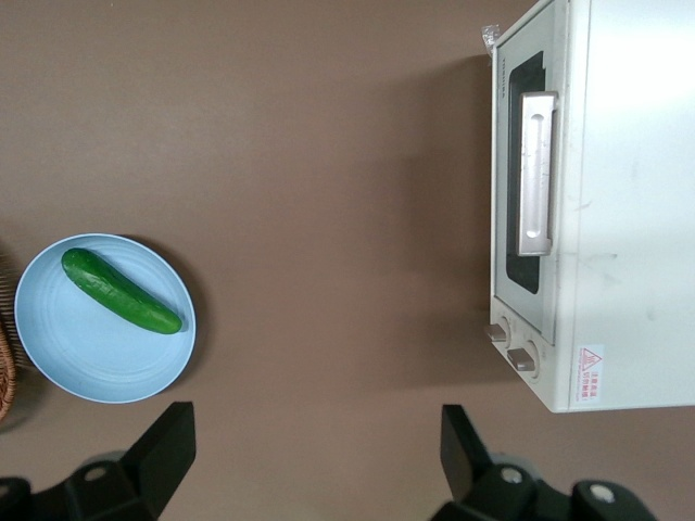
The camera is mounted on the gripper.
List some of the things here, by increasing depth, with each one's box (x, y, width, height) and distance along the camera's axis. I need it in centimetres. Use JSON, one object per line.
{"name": "white toaster oven", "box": [489, 0, 206, 411], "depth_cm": 33.5}
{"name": "green cucumber", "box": [62, 247, 120, 87], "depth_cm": 50.5}
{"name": "brown wicker basket", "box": [0, 323, 16, 99], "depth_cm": 53.1}
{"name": "light blue plate", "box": [15, 234, 180, 170], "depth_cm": 55.5}

